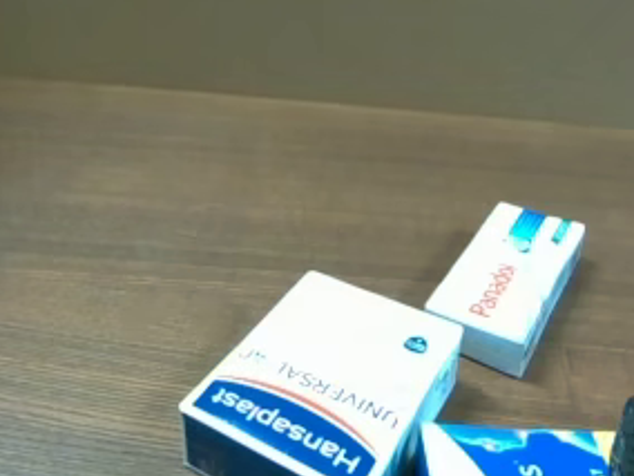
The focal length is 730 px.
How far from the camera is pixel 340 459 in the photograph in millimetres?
268

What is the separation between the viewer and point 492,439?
11.47 inches

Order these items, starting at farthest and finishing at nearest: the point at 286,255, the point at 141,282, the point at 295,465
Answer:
the point at 286,255
the point at 141,282
the point at 295,465

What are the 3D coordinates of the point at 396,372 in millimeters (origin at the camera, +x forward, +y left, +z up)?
(305, -32, -54)

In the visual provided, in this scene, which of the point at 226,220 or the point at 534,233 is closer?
the point at 534,233

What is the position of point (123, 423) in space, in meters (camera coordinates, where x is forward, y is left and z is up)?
(0.321, 0.086, -0.081)

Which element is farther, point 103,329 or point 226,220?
point 226,220

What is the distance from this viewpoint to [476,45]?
22.61 inches

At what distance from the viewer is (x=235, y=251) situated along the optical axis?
1.426 feet

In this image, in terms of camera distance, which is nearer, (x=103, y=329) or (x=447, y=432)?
(x=447, y=432)

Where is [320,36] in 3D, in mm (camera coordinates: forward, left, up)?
(586, -2, 165)

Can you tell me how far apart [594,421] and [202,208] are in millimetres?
259

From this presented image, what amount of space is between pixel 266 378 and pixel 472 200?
249 millimetres

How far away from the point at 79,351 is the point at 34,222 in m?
0.129

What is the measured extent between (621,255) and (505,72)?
198 millimetres

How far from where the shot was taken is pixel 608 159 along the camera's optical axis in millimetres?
555

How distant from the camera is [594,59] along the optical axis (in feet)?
1.869

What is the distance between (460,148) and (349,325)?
0.271m

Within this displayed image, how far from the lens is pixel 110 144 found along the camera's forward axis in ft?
1.772

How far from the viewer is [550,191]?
512mm

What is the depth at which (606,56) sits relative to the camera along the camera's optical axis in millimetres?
567

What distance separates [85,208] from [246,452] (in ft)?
0.814

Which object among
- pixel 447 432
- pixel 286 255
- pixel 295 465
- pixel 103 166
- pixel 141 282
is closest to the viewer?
pixel 295 465
